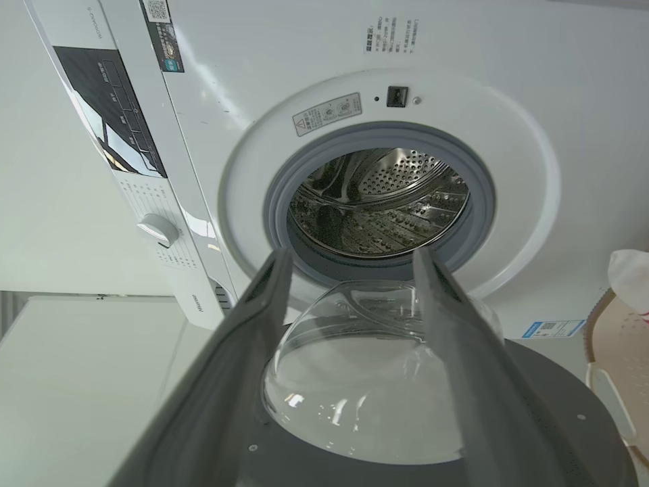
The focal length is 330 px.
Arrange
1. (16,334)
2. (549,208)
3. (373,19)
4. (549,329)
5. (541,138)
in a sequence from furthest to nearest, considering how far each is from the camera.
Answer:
(16,334)
(549,329)
(549,208)
(541,138)
(373,19)

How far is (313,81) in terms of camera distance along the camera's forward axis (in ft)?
1.117

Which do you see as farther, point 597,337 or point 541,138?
point 597,337

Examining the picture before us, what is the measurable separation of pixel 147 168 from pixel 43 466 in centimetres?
114.8

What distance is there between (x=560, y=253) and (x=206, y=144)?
544 mm

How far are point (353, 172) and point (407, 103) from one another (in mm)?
518

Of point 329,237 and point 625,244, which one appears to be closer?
point 625,244

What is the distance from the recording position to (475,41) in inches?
12.00

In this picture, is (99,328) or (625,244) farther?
(99,328)

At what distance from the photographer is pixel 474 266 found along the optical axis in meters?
0.567

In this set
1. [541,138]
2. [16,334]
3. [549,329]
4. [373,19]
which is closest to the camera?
[373,19]

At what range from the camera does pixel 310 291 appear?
624 mm

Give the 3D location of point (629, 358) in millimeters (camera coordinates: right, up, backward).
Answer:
(470, -179, -475)

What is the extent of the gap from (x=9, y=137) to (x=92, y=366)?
0.848 meters

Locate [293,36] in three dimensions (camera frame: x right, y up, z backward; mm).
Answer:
(-30, 193, -312)

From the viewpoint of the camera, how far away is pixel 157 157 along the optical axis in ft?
1.401

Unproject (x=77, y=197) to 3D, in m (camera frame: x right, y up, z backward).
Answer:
(-0.925, 0.172, -1.299)

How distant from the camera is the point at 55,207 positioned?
1.345m

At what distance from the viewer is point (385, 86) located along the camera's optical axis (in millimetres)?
358

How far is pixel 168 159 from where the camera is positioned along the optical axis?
0.426m

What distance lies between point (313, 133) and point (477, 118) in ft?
0.634

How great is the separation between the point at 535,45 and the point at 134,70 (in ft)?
1.309

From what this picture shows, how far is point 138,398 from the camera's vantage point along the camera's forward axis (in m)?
1.198
